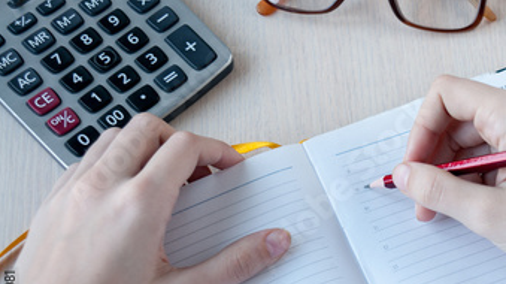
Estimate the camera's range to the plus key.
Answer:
20.1 inches
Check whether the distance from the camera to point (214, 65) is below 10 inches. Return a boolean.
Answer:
false
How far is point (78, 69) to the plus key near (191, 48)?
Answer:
2.4 inches
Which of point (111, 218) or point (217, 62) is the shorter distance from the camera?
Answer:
point (111, 218)
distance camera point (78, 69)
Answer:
19.7 inches
